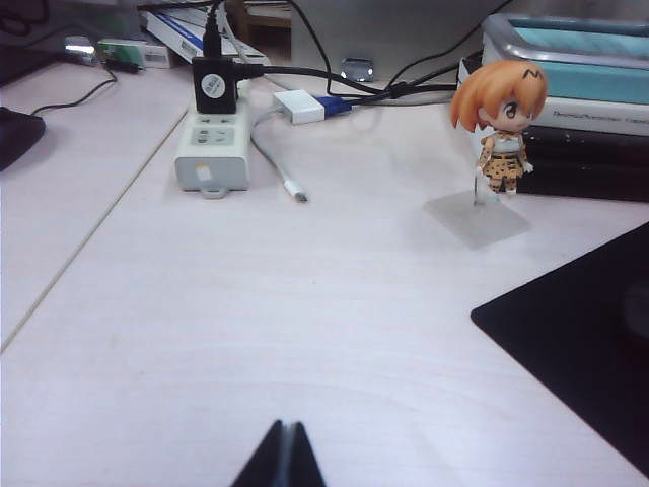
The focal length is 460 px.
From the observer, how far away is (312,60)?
0.62 m

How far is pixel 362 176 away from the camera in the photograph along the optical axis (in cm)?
42.4

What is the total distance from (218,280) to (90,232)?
0.11 m

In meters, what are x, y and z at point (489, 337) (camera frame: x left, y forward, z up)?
(-0.094, 0.278, -0.056)

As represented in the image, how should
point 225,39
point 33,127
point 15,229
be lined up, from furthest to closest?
point 225,39, point 33,127, point 15,229

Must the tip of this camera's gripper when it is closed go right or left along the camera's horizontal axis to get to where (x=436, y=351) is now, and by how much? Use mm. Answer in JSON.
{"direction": "right", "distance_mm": 69}

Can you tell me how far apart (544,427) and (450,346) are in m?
0.06

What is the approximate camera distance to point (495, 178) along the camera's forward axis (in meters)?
0.32

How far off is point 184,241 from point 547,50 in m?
0.34

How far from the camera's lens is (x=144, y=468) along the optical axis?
0.21 m

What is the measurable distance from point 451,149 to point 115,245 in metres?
0.33

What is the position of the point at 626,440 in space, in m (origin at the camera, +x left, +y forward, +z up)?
(-0.145, 0.228, -0.097)

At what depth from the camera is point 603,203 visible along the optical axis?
1.337 ft

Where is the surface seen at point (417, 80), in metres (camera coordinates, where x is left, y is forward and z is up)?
(-0.106, 0.580, 0.206)

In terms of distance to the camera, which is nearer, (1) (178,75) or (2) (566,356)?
(2) (566,356)

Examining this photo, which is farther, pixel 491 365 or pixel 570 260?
pixel 570 260

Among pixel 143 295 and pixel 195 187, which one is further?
pixel 195 187

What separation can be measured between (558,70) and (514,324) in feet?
0.78

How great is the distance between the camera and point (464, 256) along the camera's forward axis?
1.112 ft

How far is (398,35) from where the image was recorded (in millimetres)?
599

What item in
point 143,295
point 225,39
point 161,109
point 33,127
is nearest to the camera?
point 143,295

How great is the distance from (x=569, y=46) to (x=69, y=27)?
603mm

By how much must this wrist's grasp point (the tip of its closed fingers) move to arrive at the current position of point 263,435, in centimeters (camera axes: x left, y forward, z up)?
(2.4, 12.8, -5.4)

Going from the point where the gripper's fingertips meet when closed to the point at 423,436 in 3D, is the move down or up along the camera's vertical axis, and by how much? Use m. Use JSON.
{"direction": "down", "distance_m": 0.056}

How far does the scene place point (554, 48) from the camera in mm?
403

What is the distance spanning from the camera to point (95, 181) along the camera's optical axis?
15.44 inches

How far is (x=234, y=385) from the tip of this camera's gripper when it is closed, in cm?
15.9
